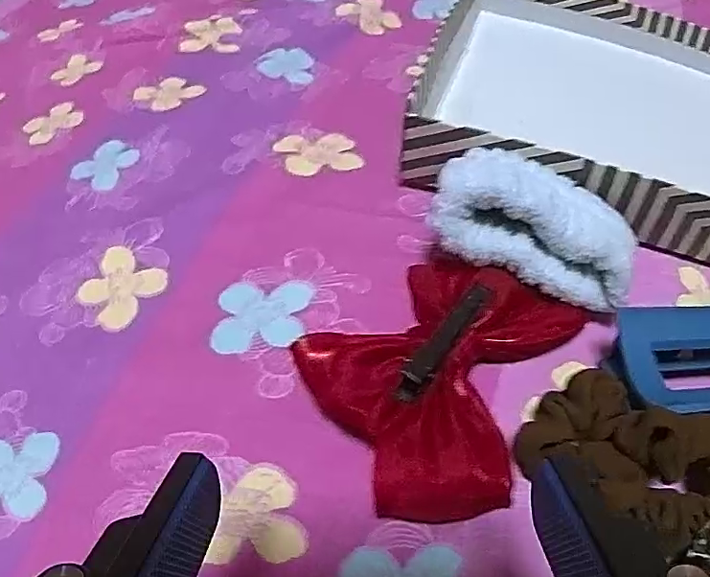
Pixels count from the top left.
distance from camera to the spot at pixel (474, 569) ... 0.159 m
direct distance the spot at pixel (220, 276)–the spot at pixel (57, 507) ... 0.110 m
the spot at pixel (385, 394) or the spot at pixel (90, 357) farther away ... the spot at pixel (90, 357)
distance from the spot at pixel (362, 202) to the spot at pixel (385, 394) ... 0.109 m
